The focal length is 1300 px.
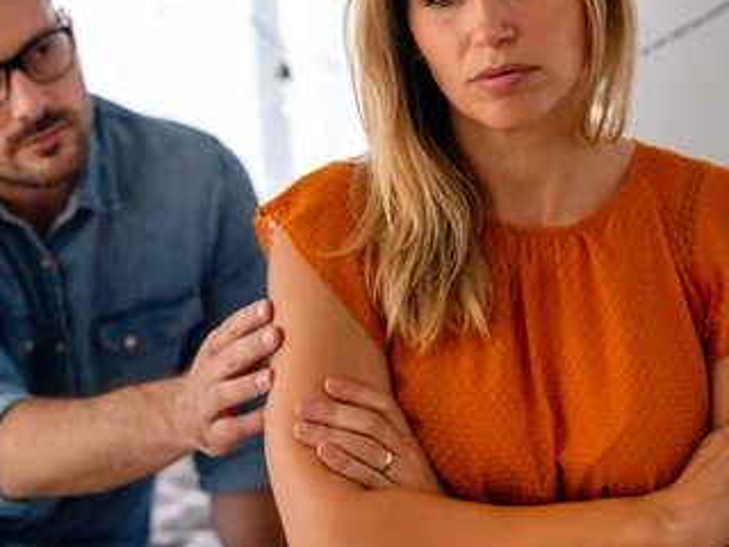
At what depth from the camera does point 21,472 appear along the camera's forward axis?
147cm

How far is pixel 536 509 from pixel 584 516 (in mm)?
37

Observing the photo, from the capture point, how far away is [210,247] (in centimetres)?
170

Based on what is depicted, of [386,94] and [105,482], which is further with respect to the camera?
[105,482]

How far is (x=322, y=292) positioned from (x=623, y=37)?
0.35 m

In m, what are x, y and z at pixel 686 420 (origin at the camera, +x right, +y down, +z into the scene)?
(0.27, 0.12, 1.12)

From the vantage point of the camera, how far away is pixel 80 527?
5.63 ft

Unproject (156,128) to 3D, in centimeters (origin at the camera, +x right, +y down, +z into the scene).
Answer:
(-28, -20, 175)

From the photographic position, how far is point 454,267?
3.70 feet

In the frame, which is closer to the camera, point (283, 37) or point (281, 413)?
point (281, 413)

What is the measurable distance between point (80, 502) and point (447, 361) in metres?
0.75

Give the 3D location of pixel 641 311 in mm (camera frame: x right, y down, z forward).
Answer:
(236, 32, 1140)

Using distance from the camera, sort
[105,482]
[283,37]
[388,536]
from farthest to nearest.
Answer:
[283,37], [105,482], [388,536]

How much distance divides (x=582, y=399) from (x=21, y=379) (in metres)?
0.77

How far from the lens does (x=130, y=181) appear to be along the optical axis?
5.60 ft

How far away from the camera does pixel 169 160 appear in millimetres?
1712

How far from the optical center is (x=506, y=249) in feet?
3.84

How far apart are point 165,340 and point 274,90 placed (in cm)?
103

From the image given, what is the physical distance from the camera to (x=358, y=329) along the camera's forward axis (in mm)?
1123

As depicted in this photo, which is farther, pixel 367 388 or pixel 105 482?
pixel 105 482

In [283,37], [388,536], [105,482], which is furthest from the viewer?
[283,37]

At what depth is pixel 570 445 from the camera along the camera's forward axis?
1.12 metres

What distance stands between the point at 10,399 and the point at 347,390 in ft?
1.83
